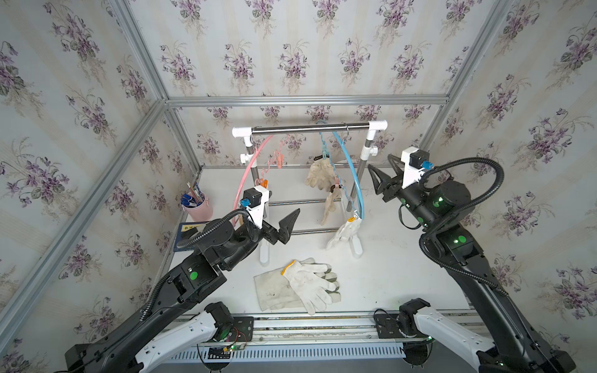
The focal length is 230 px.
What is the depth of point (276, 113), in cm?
105.7
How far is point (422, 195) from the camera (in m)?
0.52
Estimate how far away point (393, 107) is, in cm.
103.6
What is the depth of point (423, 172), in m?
0.49
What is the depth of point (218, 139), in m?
1.15
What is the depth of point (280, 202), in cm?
107.2
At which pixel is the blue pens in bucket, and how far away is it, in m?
(195, 198), 0.978 m
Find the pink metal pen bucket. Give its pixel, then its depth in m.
(205, 207), 0.937 m
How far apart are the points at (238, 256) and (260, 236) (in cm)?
6.2
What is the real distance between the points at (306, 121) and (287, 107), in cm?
11.8
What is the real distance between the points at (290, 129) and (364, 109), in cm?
56.1
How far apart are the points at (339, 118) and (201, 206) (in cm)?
73.2
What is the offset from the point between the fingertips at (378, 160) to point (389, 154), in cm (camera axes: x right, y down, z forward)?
2.8, -1.4, 0.0
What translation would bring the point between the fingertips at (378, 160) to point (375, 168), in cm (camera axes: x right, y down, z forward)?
-2.1, 2.6, -3.5
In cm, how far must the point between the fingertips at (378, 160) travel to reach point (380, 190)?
9.3
